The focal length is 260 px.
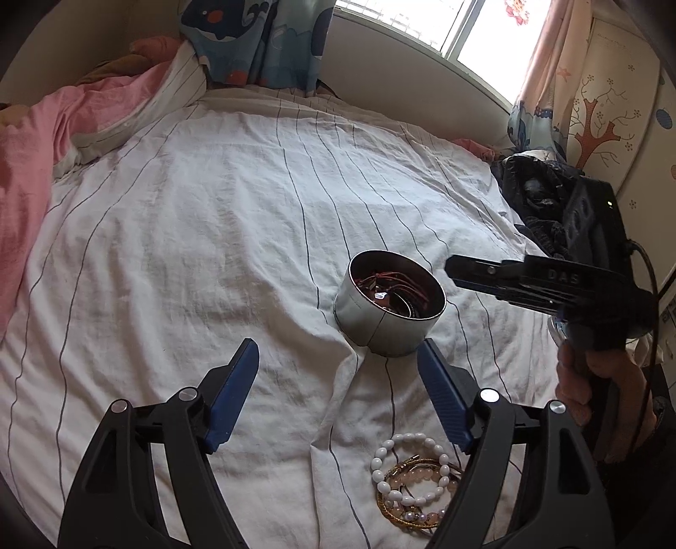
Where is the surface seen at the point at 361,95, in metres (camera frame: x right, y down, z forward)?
(0.104, -0.729, 0.872)

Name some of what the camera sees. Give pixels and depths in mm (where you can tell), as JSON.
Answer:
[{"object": "bracelets", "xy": [412, 482]}, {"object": "bed", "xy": [211, 232], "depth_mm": 225}, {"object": "jewelry-filled metal tin", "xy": [389, 313], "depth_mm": 196}]

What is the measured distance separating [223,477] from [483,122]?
1.531m

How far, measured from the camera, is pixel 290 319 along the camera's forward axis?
0.186m

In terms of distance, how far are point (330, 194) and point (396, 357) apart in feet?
0.872

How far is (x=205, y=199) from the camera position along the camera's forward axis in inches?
10.37

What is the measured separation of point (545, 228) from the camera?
612mm

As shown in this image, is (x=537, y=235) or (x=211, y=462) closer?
(x=211, y=462)

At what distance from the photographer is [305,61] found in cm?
65.8

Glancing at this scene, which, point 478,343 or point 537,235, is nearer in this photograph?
point 478,343

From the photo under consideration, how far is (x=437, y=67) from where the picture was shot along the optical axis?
31.86 inches

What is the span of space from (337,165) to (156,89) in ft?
1.442

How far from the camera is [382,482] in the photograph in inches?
5.10

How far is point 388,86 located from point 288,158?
2.514ft

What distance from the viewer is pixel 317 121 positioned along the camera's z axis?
0.636 metres

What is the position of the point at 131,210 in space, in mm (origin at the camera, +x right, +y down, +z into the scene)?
(-213, -68, 203)

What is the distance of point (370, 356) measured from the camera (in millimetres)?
210

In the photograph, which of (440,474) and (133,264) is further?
(133,264)
